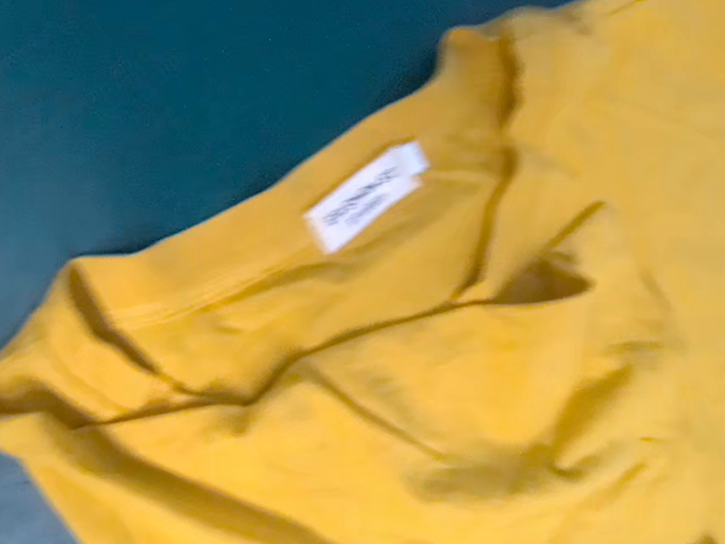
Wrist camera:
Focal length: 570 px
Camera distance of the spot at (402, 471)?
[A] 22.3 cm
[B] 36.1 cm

A

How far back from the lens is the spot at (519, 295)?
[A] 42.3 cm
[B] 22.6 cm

B

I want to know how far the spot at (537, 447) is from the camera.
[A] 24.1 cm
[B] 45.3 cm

A

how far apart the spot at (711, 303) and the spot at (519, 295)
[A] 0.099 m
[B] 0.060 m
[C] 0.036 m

A

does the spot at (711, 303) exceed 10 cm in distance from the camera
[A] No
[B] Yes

B

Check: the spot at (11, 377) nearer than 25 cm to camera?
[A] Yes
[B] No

A

